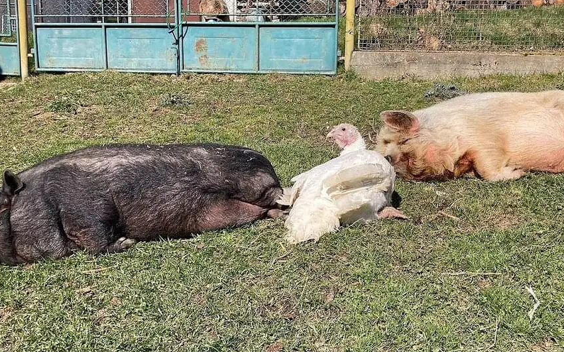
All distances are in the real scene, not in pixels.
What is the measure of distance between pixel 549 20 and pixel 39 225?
978 cm

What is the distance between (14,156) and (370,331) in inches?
197

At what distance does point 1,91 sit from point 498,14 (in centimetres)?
938

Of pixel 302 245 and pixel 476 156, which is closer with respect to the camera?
pixel 302 245

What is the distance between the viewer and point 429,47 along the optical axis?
1053cm

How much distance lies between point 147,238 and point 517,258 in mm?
2475

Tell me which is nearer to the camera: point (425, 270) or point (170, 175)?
point (425, 270)

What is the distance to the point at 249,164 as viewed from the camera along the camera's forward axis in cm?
430

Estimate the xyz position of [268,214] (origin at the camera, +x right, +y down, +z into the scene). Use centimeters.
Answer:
(-10, 30, 432)

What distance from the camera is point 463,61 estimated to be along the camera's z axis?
33.3 feet

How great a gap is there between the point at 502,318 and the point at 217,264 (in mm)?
1686

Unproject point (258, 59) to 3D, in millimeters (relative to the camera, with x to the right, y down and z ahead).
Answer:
(-462, -2307, 10969)

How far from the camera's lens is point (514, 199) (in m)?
4.49

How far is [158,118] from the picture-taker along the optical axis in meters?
8.03

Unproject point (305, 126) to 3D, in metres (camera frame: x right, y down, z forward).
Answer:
(0.31, -0.66, 7.32)

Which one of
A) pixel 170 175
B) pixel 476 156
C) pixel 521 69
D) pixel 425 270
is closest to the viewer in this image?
pixel 425 270

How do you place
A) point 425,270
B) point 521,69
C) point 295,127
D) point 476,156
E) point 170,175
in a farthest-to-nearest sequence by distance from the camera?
point 521,69
point 295,127
point 476,156
point 170,175
point 425,270

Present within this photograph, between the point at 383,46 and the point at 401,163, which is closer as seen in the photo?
the point at 401,163

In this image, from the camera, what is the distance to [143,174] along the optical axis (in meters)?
3.90

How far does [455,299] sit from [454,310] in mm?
118

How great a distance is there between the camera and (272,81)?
10.2 metres

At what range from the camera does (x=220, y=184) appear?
4092mm

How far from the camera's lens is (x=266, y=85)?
9.84 meters
